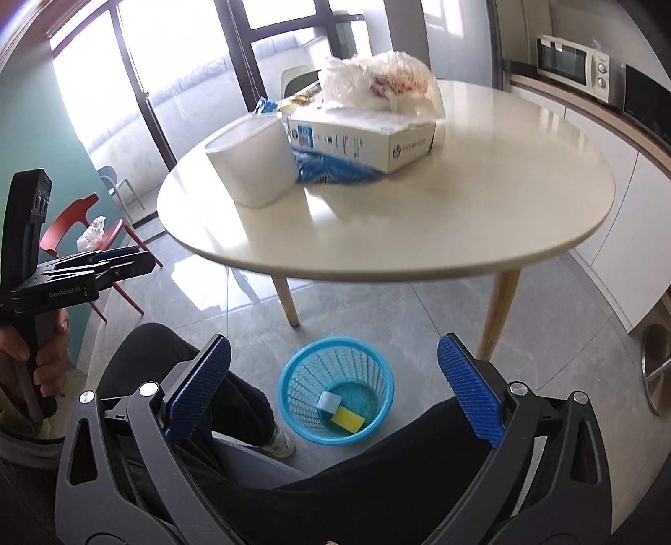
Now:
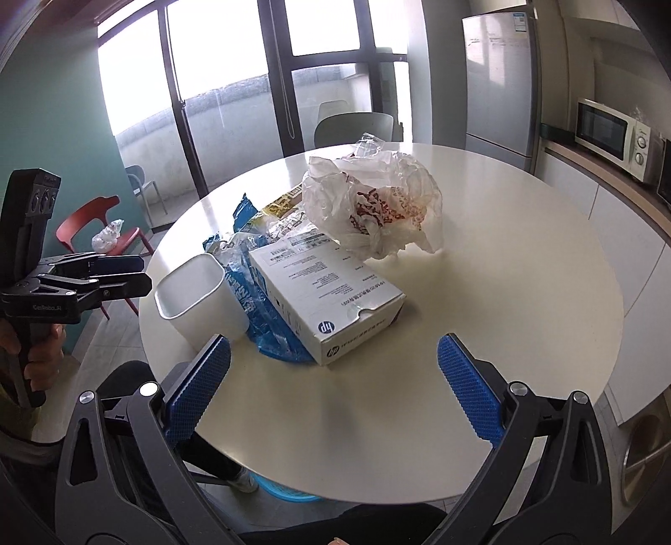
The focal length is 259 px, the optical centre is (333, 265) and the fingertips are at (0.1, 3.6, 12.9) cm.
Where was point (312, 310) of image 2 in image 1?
[369, 126]
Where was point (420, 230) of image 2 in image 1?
[426, 98]
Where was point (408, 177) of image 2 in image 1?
[407, 63]
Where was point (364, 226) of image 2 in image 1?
[383, 93]
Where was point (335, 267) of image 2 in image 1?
[371, 113]
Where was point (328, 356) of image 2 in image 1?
[394, 158]
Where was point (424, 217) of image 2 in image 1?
[427, 90]
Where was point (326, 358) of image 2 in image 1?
[392, 160]
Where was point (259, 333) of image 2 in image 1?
[311, 176]
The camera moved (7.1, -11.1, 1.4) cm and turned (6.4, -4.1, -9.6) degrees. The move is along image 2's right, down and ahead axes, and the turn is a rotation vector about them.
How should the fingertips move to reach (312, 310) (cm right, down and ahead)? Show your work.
Same point in image 1: (369, 126)
Lens distortion: too large to triangulate
Depth by eye ≈ 17.3 cm
Right of the camera = (x − centre x) × depth ÷ focal length = (312 − 333) × 17.3 ÷ 259 = -1.4 cm
Down from the camera = (y − centre y) × depth ÷ focal length = (310 − 265) × 17.3 ÷ 259 = 3.0 cm
From the fingertips = (right, down, depth) − fingertips = (-1.4, 3.0, 17.3) − (0.1, 3.6, 12.9) = (-1.5, -0.6, 4.4) cm
Between the fingers? no
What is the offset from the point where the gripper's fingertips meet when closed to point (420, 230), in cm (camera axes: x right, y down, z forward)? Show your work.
Same point in image 1: (426, 98)
Lens distortion: too large to triangulate
Depth by eye ≈ 23.8 cm
Right of the camera ≈ 8.3 cm
Down from the camera ≈ -3.3 cm
From the fingertips = (right, down, depth) − fingertips = (8.3, -3.3, 23.8) − (0.1, 3.6, 12.9) = (8.2, -6.9, 10.9) cm
Between the fingers? no
